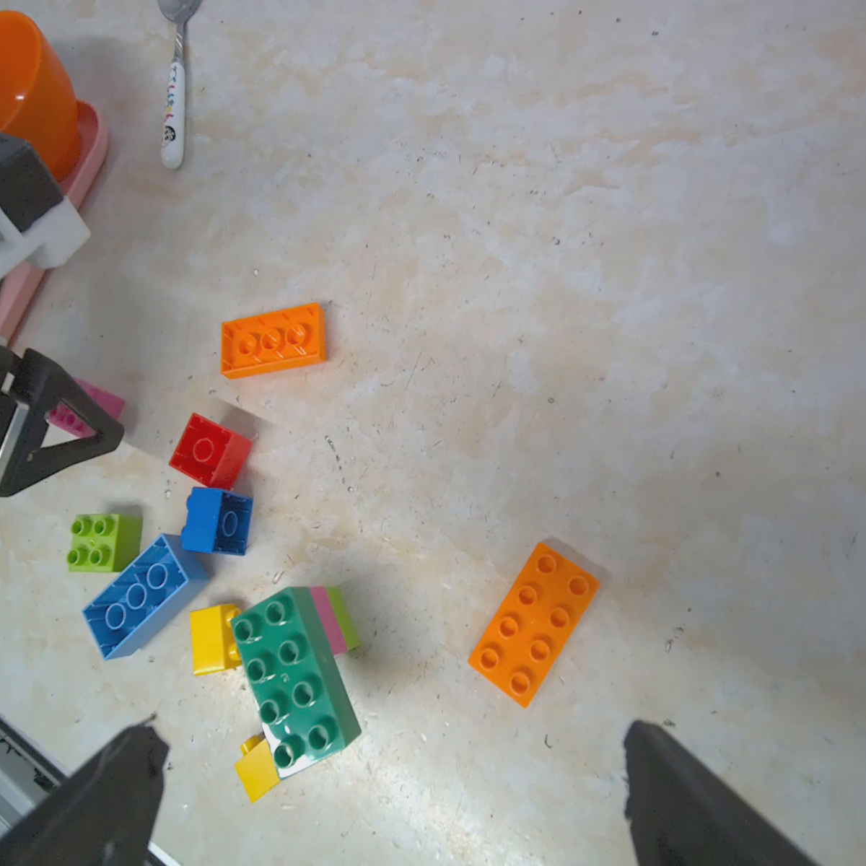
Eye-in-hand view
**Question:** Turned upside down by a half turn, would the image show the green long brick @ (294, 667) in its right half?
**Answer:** Yes.

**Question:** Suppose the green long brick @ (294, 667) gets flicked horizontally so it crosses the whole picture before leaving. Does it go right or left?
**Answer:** Right.

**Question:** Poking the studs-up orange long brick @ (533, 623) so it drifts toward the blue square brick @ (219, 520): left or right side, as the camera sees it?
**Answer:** Right.

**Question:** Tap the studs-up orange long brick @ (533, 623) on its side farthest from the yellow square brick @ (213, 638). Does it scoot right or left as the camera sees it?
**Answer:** Left.

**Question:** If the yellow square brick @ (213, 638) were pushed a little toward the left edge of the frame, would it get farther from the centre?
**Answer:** Yes.

